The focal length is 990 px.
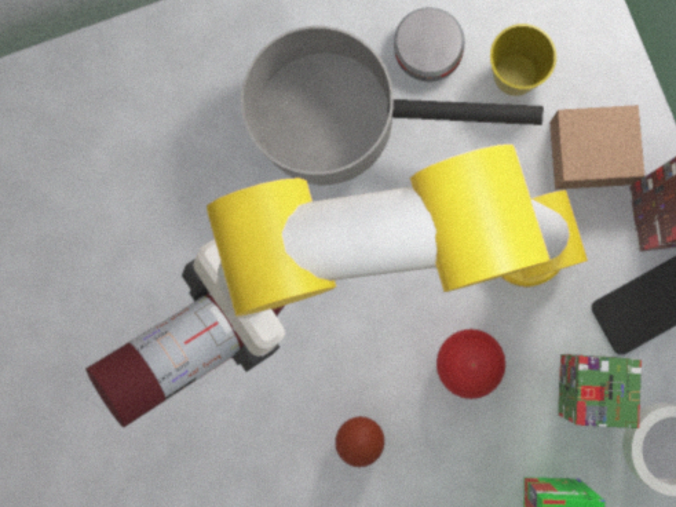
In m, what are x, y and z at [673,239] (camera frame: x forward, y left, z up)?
(1.000, -0.349, 0.015)

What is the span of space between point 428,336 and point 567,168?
0.840 feet

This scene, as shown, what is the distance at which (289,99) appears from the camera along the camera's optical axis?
119.7 cm

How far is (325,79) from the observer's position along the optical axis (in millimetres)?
1196

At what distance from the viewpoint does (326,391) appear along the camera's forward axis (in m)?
1.170

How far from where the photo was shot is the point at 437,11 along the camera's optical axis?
1162 millimetres

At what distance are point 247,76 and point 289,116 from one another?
101 millimetres

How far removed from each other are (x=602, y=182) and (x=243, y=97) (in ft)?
1.390

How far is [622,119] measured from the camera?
1103mm

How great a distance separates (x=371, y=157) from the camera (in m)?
1.126

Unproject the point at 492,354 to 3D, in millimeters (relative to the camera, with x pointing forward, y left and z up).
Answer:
(1094, -172, -113)

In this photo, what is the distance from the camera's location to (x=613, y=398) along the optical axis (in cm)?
102.1

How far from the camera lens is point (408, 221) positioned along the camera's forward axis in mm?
604

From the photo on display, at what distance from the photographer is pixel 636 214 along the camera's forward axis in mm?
1144

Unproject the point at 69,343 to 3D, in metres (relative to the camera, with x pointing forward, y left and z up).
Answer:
(1.196, 0.312, -0.105)

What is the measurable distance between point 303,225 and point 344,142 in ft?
1.861
